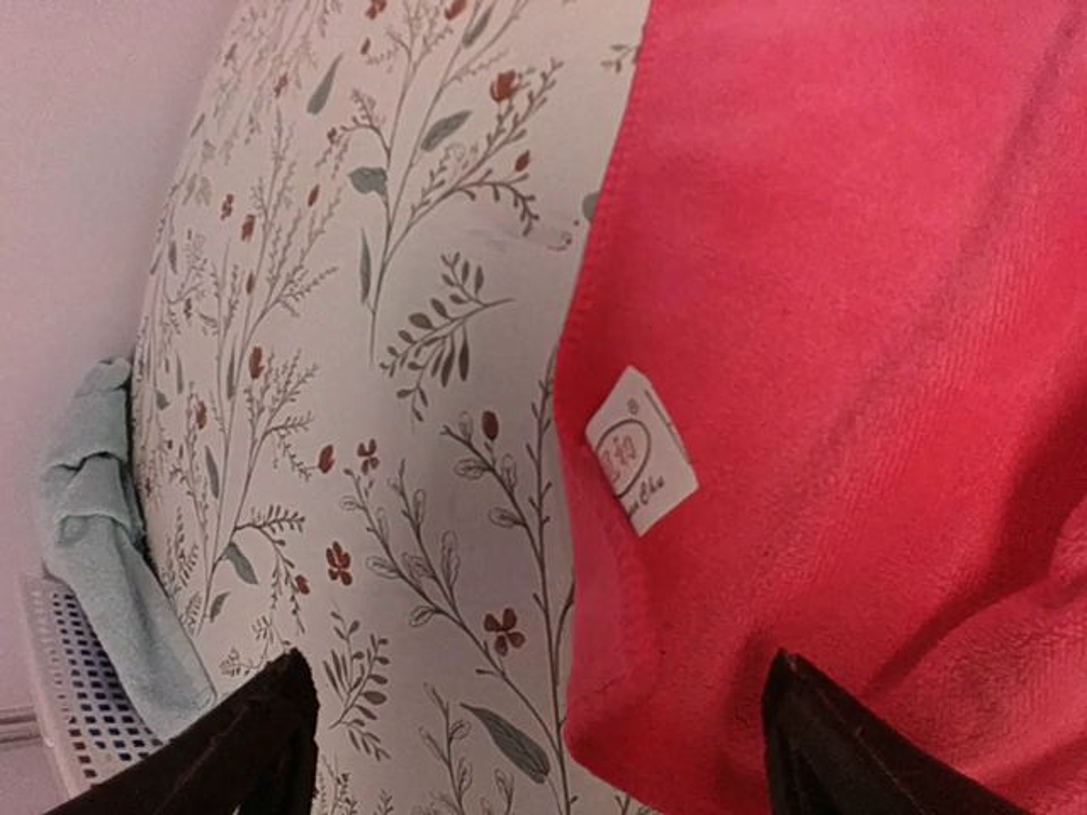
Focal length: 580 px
What's the real length of the white tag at pixel x=632, y=433, longest dimension?
about 3.0 centimeters
For a 3 centimeters opening, is the white tag at pixel x=632, y=433 narrow enough? Reply YES or NO.
YES
need distance the blue towel at pixel x=89, y=510 to the pink towel at pixel x=836, y=264
about 42.5 centimeters
